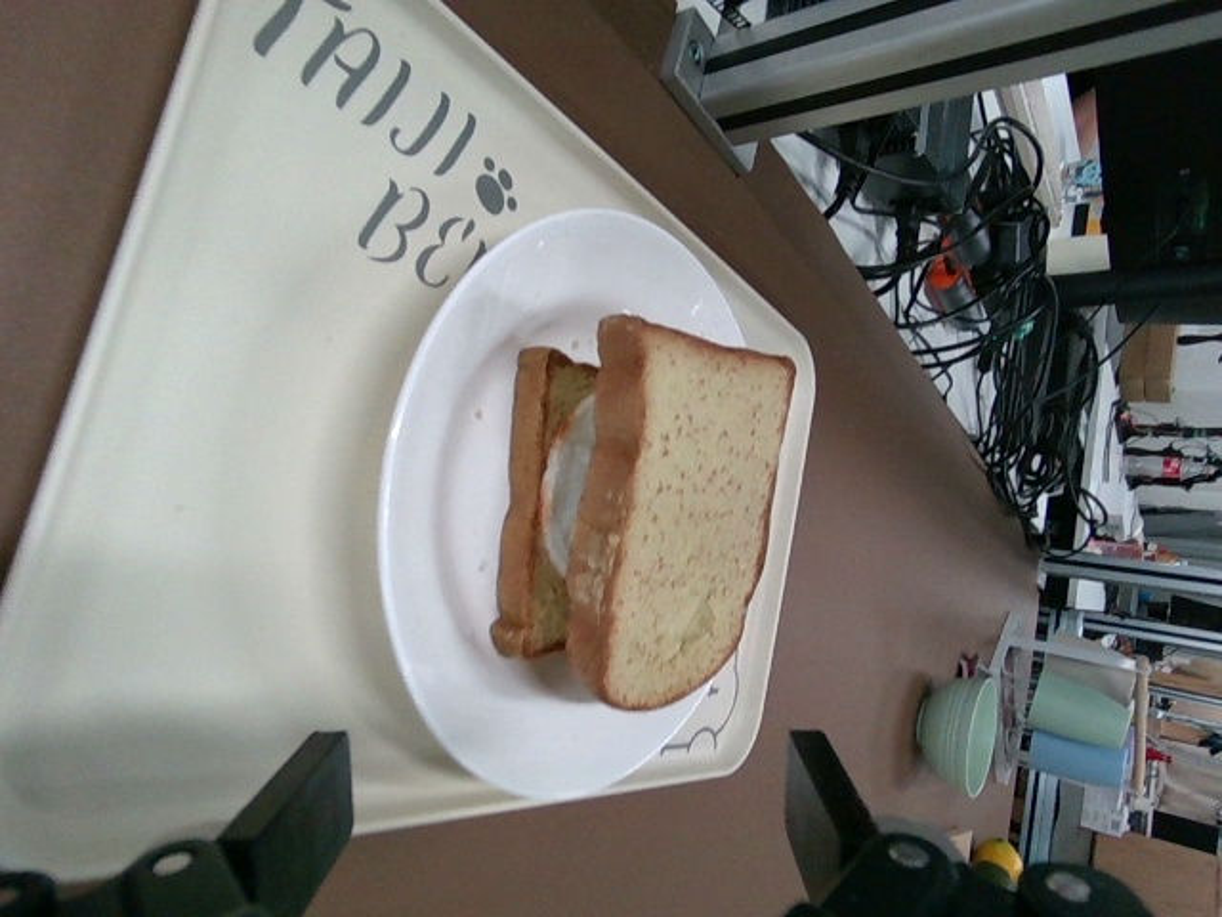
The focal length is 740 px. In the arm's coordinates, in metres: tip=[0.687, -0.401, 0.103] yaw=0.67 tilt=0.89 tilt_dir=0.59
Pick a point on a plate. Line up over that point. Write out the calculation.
Plate: at (516, 721)
Spot straight below the gripper: (323, 640)
Error right in the picture ≈ 0.078 m
Error up in the picture ≈ -0.058 m
Picture right, in the arm's axes = (cos(yaw), sin(yaw)) = (cos(0.67), sin(0.67)) = (0.784, 0.621)
Picture up, in the arm's axes = (-sin(yaw), cos(yaw)) = (-0.621, 0.784)
Move = error right × picture right + error up × picture up = 0.078 × (0.784, 0.621) + (-0.058) × (-0.621, 0.784) = (0.097, 0.003) m
New position = tip + move = (0.687, -0.401) + (0.097, 0.003) = (0.784, -0.398) m
Distance to move = √(0.097² + 0.003²) = 0.097 m
Already lined up (within 0.02 m)? 0.097 ≥ 0.02, so no
